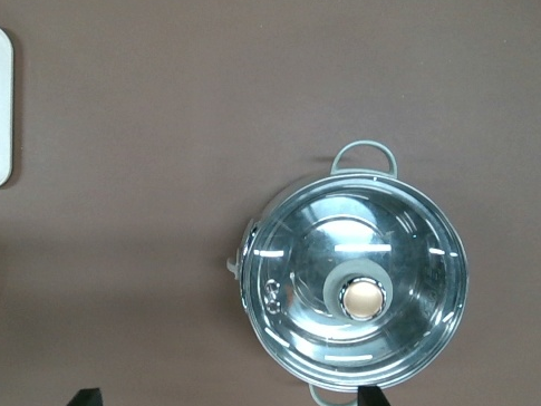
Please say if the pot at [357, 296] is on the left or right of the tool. right
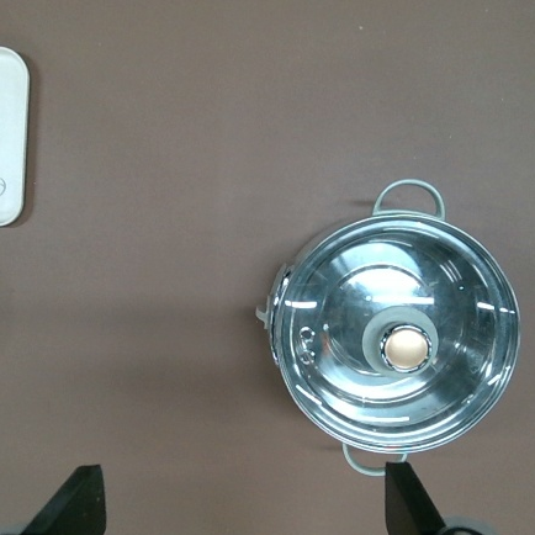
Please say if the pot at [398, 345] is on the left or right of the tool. right
